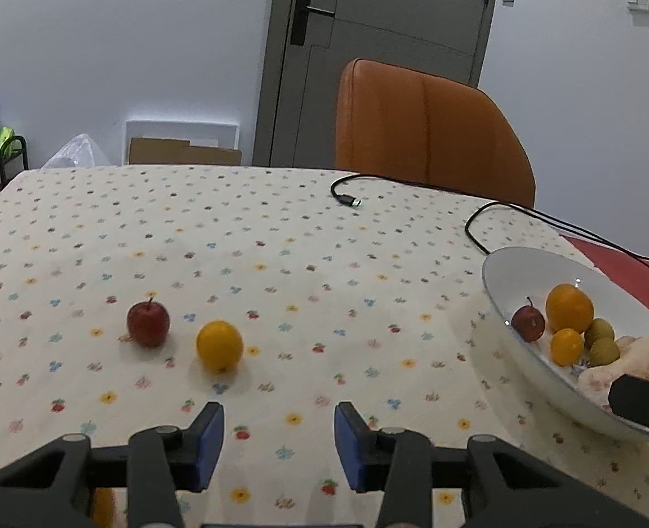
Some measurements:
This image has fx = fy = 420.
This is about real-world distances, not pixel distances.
Q: The spot at (539, 291) from the spot at (386, 251), distance? Answer in a sentence.
A: The actual distance between the spot at (539, 291) and the spot at (386, 251) is close to 13.6 centimeters.
Q: Distance to the spot at (255, 30) exceeds distance to the spot at (361, 316) by how much? Answer in a sentence.
A: Along the optical axis, the spot at (255, 30) is offset behind the spot at (361, 316) by 114.8 centimeters.
Q: Which is the closer of the two, the spot at (539, 291) or the spot at (350, 375)? Answer in a sentence.
A: Measured from the camera, the closer of the spot at (539, 291) and the spot at (350, 375) is the spot at (350, 375).
